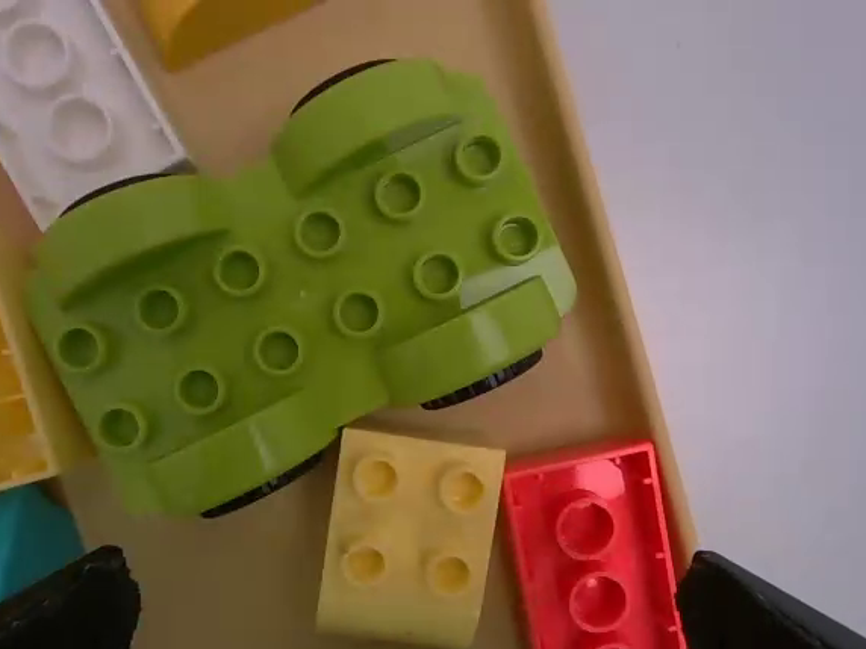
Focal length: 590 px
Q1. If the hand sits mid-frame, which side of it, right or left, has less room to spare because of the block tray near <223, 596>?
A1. Left.

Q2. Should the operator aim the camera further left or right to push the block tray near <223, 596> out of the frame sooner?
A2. Right.

